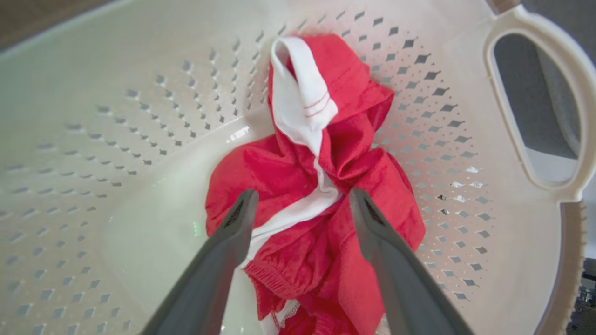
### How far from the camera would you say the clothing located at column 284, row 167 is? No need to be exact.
0.17 meters

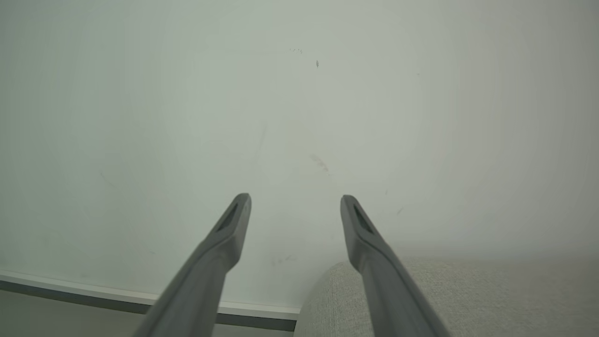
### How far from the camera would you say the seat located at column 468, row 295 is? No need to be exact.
0.24 meters

